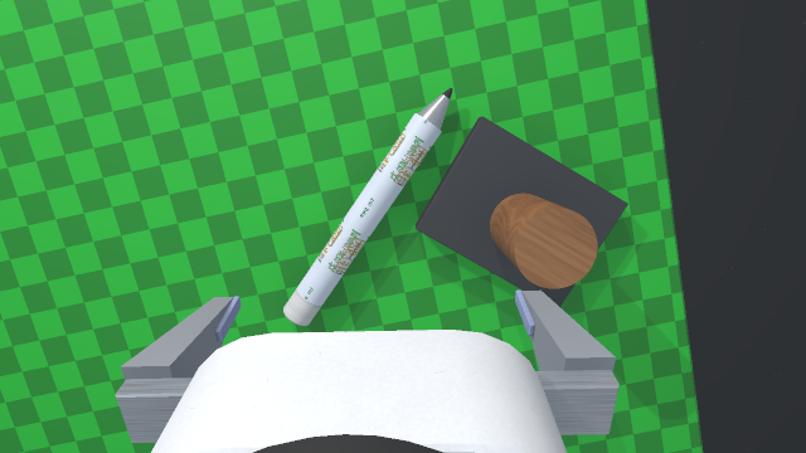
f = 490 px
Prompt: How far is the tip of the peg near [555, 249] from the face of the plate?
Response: 6 centimetres

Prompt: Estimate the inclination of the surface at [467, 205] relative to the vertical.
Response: 90°

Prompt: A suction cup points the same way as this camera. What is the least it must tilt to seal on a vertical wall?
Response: 80°

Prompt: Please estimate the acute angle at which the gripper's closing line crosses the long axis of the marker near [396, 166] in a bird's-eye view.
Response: 54°

